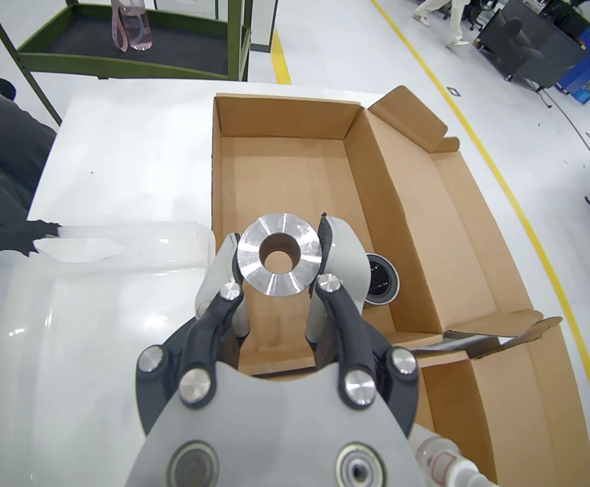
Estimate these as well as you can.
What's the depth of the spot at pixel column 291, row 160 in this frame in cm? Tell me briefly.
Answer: Looks like 34.2 cm.
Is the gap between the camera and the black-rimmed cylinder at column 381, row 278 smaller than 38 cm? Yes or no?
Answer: yes
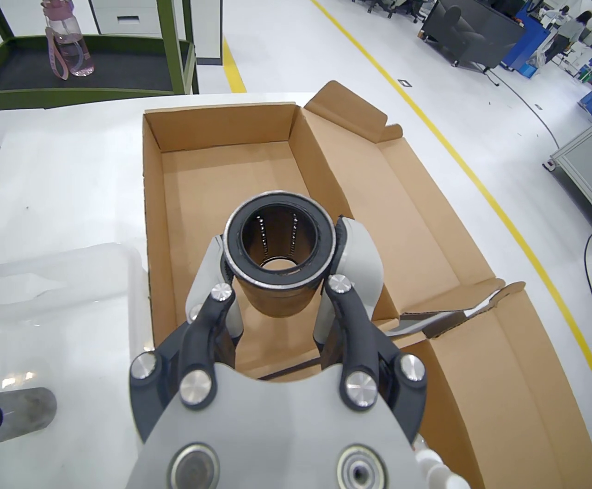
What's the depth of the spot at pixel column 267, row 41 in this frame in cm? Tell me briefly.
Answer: Looks like 187.3 cm.
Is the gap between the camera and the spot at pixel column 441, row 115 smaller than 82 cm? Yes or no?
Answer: no
